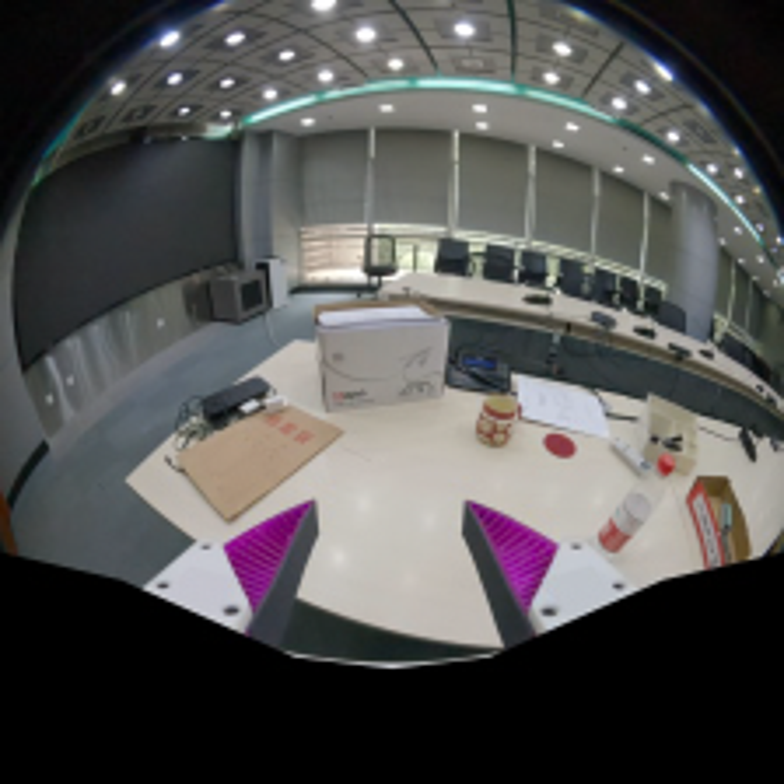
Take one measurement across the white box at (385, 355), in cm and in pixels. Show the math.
Actual span ≈ 31.6 cm
Endpoints: (318, 362), (447, 350)
Apparent span = √((447 − 318)² + (362 − 350)²) = 130 px
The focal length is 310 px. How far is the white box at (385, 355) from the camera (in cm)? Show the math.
Distance = focal length × actual span ÷ apparent span = 310 × 31.6 ÷ 130 = 75.4 cm
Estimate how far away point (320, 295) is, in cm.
484.6
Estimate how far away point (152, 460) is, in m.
0.55
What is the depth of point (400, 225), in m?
4.54
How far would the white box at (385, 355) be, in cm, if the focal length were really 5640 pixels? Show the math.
Distance = focal length × actual span ÷ apparent span = 5640 × 31.6 ÷ 130 = 1371.0 cm
